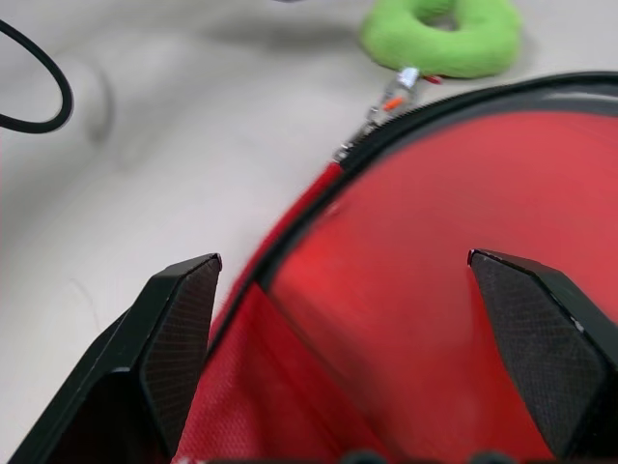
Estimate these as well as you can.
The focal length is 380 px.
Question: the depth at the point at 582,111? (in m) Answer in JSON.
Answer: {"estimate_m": 0.143}

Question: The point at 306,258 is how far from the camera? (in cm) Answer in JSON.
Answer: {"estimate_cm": 12.5}

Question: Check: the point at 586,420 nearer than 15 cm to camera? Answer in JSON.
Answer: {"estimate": true}

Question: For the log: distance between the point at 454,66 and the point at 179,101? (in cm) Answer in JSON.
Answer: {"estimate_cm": 14.2}

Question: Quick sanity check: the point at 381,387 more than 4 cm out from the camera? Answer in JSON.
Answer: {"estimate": true}

